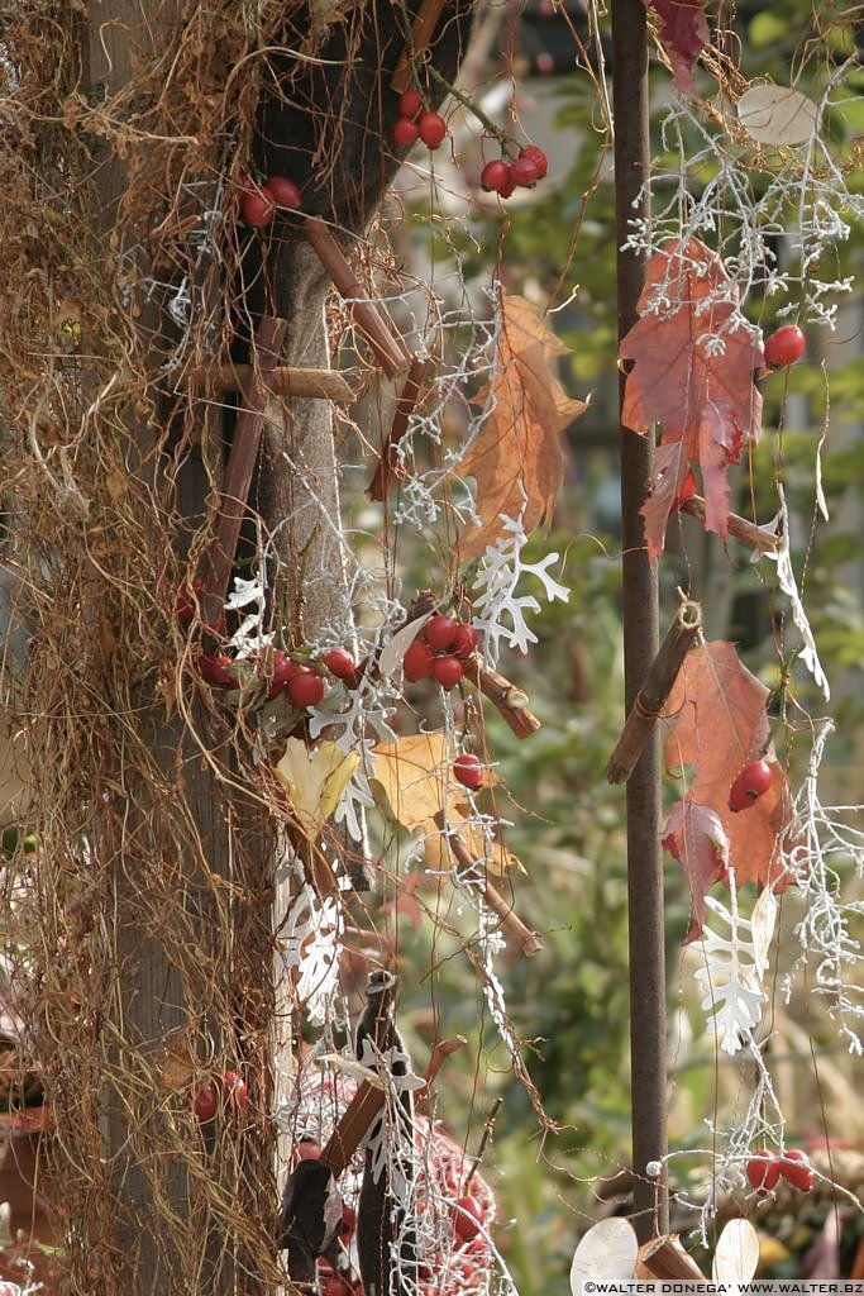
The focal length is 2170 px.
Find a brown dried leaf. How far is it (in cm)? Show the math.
Location: (519, 430)
Edges: (482, 552), (536, 311)
Span in pixels = √((536 − 482)² + (552 − 311)²) = 247 px
Physical span ≈ 11.7 cm
Distance = focal length × physical span / span in pixels = 2170 × 11.7 / 247 = 102.8 cm
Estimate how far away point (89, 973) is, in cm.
103.9
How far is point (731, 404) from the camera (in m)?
0.969
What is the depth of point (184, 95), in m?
0.987
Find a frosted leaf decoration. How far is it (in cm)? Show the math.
Location: (735, 971)
Edges: (730, 1056), (731, 871)
Span in pixels = √((731 − 730)² + (1056 − 871)²) = 185 px
Physical span ≈ 8.3 cm
Distance = focal length × physical span / span in pixels = 2170 × 8.3 / 185 = 97.4 cm
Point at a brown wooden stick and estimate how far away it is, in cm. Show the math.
Location: (239, 468)
Edges: (206, 624), (271, 318)
Span in pixels = √((271 − 206)² + (624 − 318)²) = 313 px
Physical span ≈ 14.6 cm
Distance = focal length × physical span / span in pixels = 2170 × 14.6 / 313 = 101.2 cm
